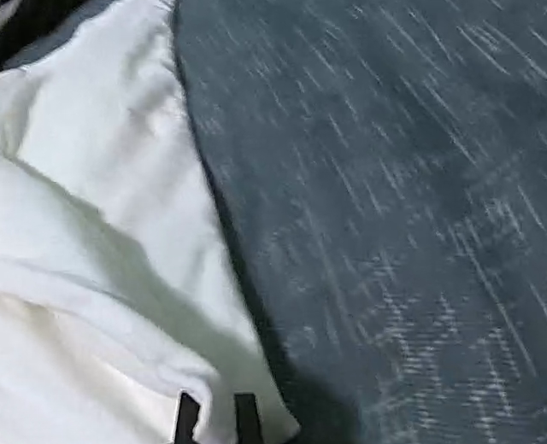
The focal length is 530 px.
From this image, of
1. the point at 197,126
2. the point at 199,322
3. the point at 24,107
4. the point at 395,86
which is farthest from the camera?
the point at 24,107

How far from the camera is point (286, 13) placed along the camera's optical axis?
0.780 ft

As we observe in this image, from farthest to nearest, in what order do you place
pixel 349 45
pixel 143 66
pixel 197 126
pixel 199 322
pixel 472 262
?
pixel 143 66, pixel 197 126, pixel 349 45, pixel 199 322, pixel 472 262

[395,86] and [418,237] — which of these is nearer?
[418,237]

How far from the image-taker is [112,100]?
0.841ft

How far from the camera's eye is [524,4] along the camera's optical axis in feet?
0.527

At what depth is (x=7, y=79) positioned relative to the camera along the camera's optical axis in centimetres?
34.6

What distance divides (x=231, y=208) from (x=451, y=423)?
0.348ft

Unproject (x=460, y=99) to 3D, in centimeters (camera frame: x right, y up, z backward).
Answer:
(5.8, 3.9, -15.4)

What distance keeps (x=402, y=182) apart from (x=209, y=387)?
7.8 cm

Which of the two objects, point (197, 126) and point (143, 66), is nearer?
point (197, 126)

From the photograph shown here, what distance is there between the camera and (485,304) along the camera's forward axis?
11.4cm

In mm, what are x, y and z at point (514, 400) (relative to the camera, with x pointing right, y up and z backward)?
(52, -36, -98)

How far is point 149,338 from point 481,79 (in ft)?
0.411

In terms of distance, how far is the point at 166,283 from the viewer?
16.7 centimetres

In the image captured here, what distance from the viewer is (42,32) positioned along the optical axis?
454 mm

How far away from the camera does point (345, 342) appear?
13.0 cm

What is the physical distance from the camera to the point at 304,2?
0.236 meters

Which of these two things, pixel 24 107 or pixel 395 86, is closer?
pixel 395 86

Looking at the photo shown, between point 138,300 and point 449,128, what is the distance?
0.348 ft

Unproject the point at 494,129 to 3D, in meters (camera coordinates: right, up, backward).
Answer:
(0.063, 0.027, -0.140)

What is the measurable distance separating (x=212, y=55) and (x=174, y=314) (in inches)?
5.81

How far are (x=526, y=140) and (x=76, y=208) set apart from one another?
0.166 m
